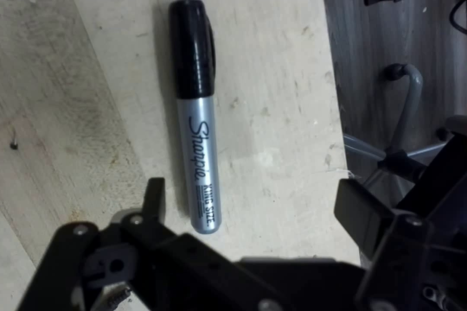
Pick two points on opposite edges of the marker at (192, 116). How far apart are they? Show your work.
True span ≈ 2.0 cm
Endpoints: (178, 118), (213, 114)
Span in pixels = √((213 − 178)² + (118 − 114)²) = 35 px
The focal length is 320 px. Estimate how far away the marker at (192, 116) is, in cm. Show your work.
Distance from the camera = focal length × true span ÷ span in pixels = 320 × 2.0 ÷ 35 = 18.3 cm
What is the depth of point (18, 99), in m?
0.18
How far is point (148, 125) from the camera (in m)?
0.20
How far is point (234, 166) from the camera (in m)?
0.21
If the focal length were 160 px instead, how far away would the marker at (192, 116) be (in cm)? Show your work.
Distance from the camera = focal length × true span ÷ span in pixels = 160 × 2.0 ÷ 35 = 9.1 cm
